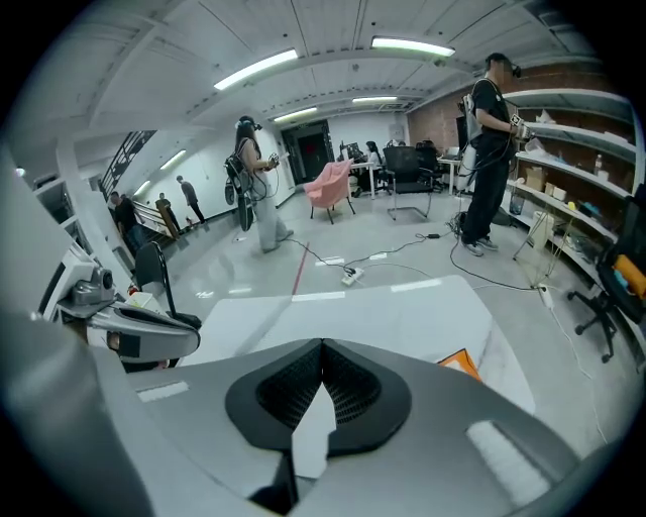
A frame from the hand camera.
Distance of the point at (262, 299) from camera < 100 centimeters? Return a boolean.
true
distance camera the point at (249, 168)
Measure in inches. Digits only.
56.3
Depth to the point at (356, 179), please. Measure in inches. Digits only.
138.6
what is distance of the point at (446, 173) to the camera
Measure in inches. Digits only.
105.3
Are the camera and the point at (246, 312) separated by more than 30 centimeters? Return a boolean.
true
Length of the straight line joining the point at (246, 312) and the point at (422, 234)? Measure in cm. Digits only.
177.4
